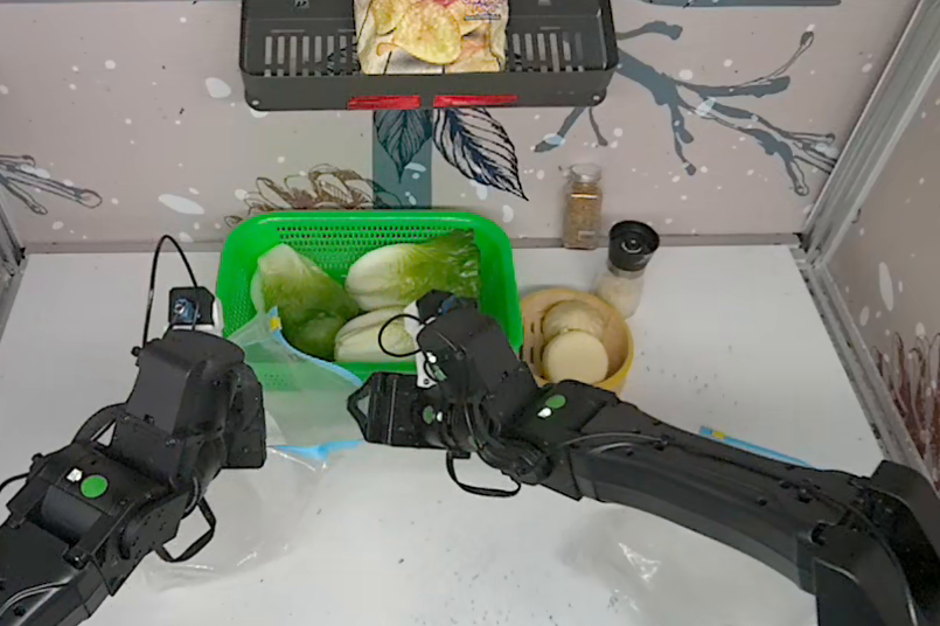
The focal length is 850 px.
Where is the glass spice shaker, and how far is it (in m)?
(583, 188), 1.204 m
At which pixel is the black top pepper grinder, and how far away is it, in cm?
(632, 243), 107.9 cm
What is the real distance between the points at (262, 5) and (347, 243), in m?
0.313
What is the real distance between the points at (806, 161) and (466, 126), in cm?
49.2
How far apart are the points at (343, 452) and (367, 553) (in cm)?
20.0
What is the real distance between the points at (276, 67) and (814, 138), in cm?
76.1
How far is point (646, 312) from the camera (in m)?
1.158
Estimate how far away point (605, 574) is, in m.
0.897
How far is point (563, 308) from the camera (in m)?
1.090
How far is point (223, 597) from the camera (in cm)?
88.6
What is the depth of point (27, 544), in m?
0.485
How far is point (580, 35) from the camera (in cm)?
96.5
